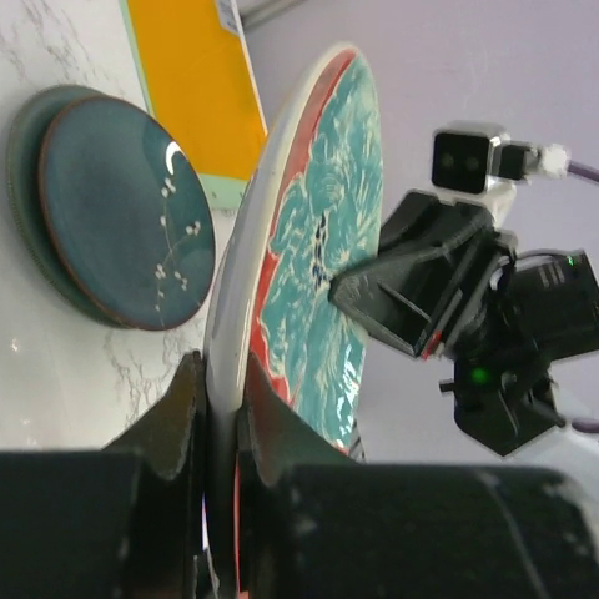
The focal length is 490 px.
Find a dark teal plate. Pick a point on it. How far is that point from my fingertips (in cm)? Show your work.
Where the fingertips would meet: pixel (224, 362), depth: about 14.9 cm
Dark teal plate: pixel (126, 212), depth: about 45.0 cm
Forward = object depth - fingertip depth = 45.0 - 14.9 = 30.1 cm
Right of the fingertips: about -9.3 cm
Down from the fingertips: about -10.0 cm
Distance = sqrt(forward^2 + right^2 + down^2) = sqrt(30.1^2 + (-9.3)^2 + (-10.0)^2) = 33.1 cm
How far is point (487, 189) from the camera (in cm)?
31.6
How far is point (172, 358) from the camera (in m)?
0.496
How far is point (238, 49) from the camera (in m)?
0.723
